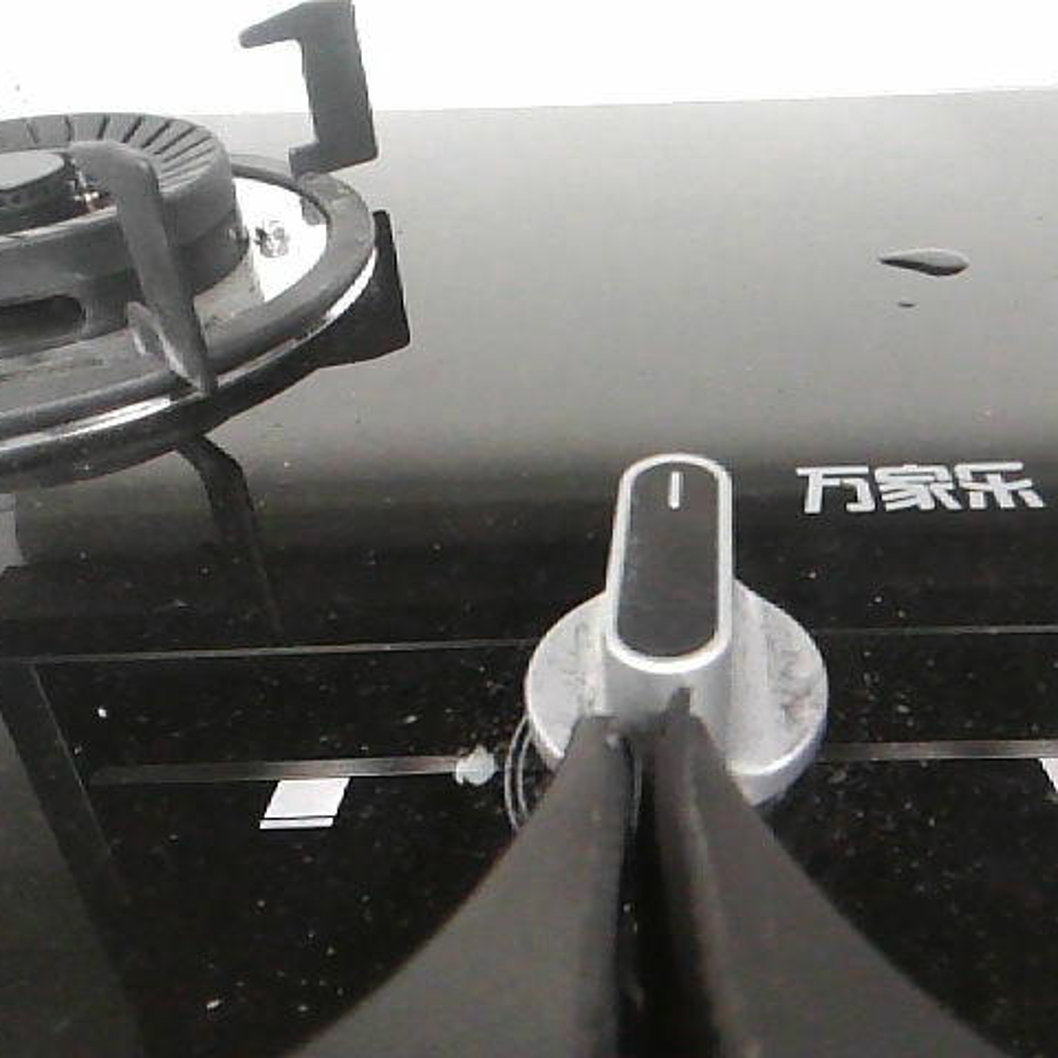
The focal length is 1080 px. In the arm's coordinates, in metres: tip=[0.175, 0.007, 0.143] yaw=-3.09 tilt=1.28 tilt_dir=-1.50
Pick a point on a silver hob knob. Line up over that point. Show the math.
Silver hob knob: pixel (679, 629)
Spot straight below the gripper: (639, 979)
Gap right in the picture ≈ 0.005 m
Gap up in the picture ≈ 0.021 m
Picture right, in the arm's axes = (cos(yaw), sin(yaw)) = (cos(-3.09), sin(-3.09)) = (-0.999, -0.052)
Picture up, in the arm's axes = (-sin(yaw), cos(yaw)) = (0.052, -0.999)
Move = gap right × picture right + gap up × picture up = 0.005 × (-0.999, -0.052) + 0.021 × (0.052, -0.999) = (-0.004, -0.021) m
New position = tip + move = (0.175, 0.007) + (-0.004, -0.021) = (0.171, -0.014) m
Length of the move = √((-0.004)² + (-0.021)²) = 0.021 m
Already lined up (within 0.02 m)? 0.021 ≥ 0.02, so no
